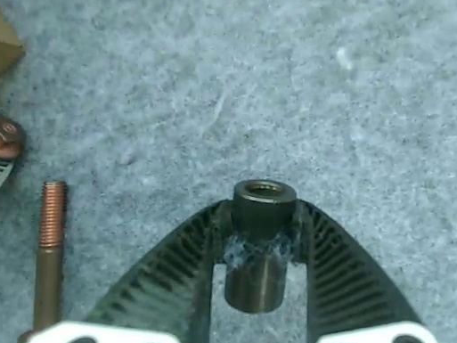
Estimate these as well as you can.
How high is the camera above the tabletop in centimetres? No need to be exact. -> Approx. 16 centimeters.
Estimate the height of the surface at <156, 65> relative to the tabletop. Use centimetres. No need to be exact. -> Approx. 0 centimeters.
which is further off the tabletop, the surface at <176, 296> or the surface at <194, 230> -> The surface at <176, 296>.
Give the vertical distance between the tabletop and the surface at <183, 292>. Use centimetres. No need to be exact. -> Approx. 8 centimeters.
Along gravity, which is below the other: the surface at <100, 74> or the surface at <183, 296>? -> The surface at <100, 74>.
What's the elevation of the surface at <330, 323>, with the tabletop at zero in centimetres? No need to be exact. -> Approx. 8 centimeters.
